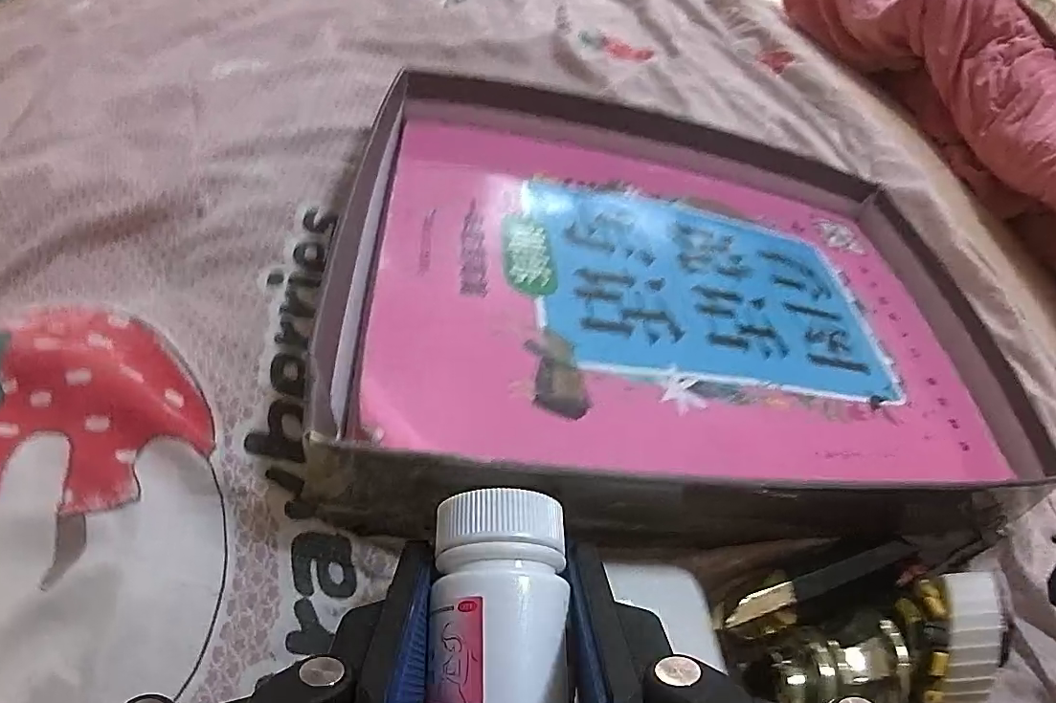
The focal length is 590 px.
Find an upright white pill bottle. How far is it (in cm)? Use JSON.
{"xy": [497, 631], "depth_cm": 9.5}
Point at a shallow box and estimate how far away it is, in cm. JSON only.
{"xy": [707, 507], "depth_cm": 14.5}
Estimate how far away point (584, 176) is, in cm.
27.3
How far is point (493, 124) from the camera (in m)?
0.281
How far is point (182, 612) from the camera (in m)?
0.117
